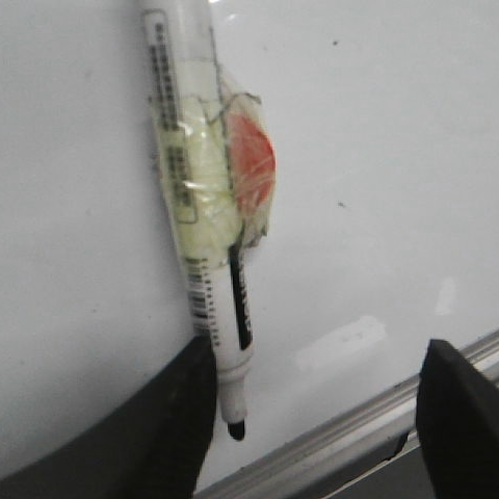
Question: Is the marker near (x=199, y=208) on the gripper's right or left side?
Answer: Left

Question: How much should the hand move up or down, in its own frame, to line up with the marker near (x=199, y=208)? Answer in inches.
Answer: Up by 1.4 inches

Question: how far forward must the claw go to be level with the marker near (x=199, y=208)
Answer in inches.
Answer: 0.4 inches

